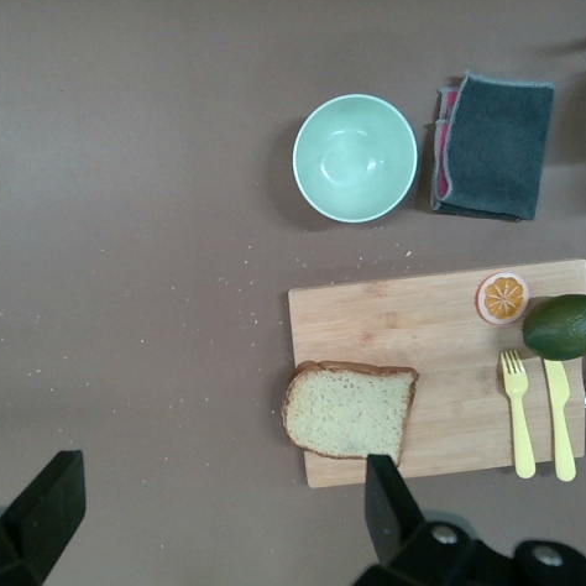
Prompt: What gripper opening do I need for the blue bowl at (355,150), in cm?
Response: Approx. 11.9 centimetres

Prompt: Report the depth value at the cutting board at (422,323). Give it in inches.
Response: Approx. 20.9 inches

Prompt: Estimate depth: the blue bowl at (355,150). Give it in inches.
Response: Approx. 19.4 inches

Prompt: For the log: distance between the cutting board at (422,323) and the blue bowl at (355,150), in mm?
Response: Approx. 202 millimetres

